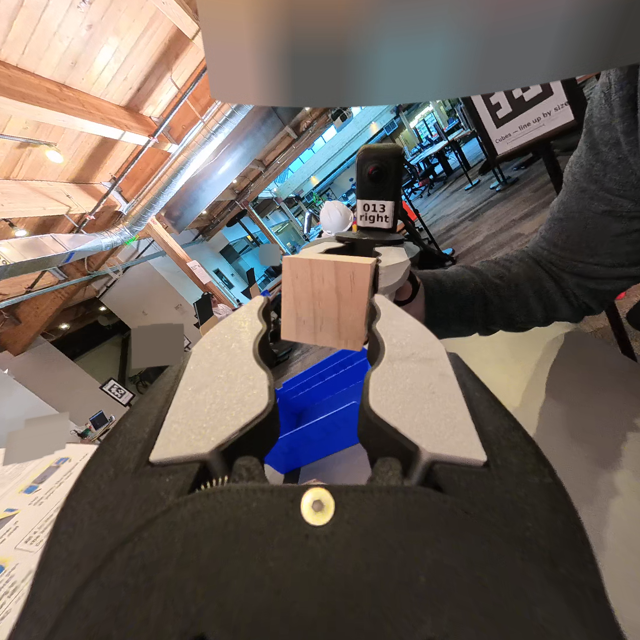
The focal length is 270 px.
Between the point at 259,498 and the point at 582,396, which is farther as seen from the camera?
the point at 582,396

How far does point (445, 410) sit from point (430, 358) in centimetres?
2.1

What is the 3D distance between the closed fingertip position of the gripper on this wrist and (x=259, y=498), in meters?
0.103

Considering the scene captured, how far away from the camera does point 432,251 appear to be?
2.556 metres

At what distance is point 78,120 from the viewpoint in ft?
7.902

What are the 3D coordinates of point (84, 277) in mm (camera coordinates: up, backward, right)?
(731, -4621, -4052)

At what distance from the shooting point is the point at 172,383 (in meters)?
0.078

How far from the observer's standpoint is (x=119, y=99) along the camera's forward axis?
9.806ft

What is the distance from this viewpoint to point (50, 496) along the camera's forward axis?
361 millimetres

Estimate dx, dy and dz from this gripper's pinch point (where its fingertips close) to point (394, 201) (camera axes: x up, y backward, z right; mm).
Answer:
(109, -129, 76)

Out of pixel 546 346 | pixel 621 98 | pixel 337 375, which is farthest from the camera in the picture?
pixel 337 375

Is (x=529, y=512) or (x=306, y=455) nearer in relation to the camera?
(x=529, y=512)

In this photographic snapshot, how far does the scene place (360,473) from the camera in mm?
473

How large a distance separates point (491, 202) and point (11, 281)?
269.75 inches

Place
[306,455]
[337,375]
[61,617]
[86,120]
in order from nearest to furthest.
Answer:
[61,617], [306,455], [337,375], [86,120]

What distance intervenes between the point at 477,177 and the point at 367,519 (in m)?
5.678

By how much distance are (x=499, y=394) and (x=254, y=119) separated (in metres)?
4.573

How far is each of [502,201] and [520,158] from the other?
4.535ft

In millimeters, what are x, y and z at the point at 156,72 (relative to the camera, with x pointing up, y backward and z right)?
(2767, -2997, -1829)

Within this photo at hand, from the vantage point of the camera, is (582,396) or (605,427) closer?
(605,427)

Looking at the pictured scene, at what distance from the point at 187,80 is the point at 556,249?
467.3 centimetres

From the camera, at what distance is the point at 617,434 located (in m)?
0.296

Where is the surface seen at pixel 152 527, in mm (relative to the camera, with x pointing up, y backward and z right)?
(-36, -46, -29)

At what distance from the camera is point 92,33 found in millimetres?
2271

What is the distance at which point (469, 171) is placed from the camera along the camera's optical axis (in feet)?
15.915

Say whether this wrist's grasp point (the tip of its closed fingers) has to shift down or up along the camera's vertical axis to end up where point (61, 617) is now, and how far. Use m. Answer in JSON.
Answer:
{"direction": "down", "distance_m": 0.054}

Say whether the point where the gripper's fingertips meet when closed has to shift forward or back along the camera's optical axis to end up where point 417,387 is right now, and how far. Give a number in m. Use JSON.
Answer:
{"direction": "back", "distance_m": 0.065}
